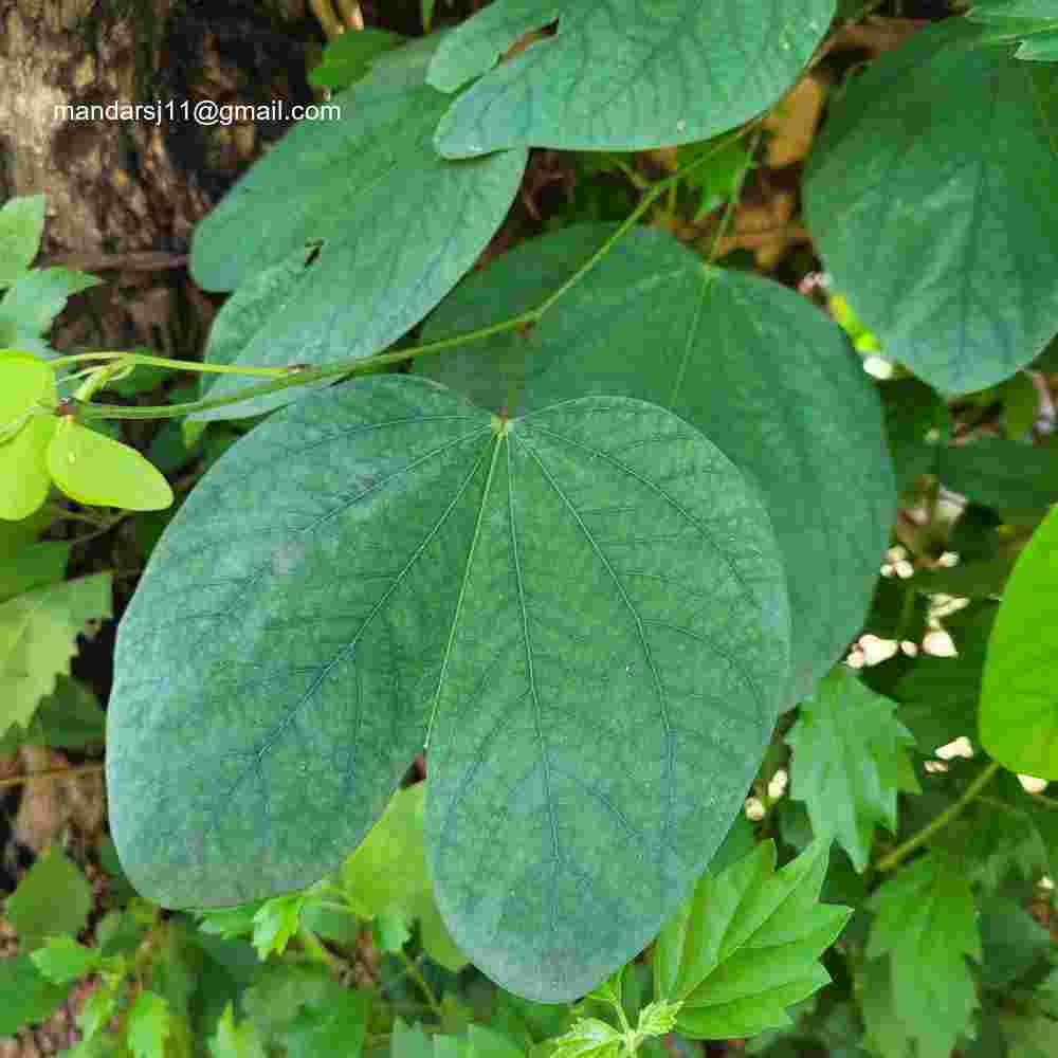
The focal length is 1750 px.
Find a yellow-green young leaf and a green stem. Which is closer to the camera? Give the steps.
Yellow-green young leaf: pixel (747, 945), depth ≈ 27.9 cm
Green stem: pixel (418, 351), depth ≈ 30.7 cm
Comparison: 27.9 < 30.7
Answer: yellow-green young leaf
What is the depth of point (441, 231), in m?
0.318
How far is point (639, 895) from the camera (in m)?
0.269
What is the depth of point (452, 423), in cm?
30.4
